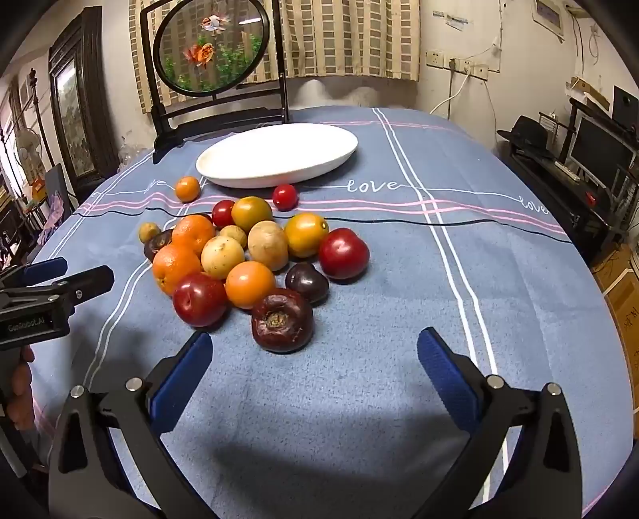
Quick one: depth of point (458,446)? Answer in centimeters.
9.5 cm
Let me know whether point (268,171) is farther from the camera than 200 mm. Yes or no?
Yes
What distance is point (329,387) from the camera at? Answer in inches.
5.3 in
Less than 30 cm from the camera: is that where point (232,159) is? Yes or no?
No
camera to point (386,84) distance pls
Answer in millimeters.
893 mm
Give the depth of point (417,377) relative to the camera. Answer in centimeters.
13.3 cm
